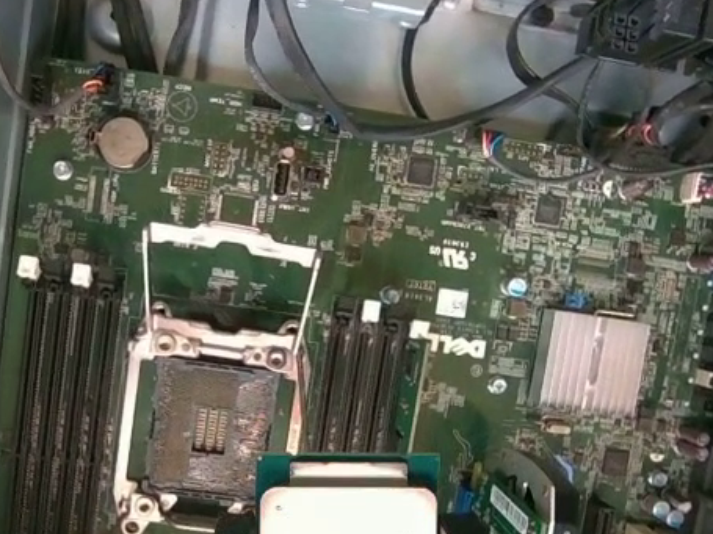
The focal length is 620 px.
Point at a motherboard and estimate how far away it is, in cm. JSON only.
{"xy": [246, 281], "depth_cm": 26.7}
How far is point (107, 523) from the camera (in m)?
0.27
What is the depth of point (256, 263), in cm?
26.6
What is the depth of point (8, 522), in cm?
26.8
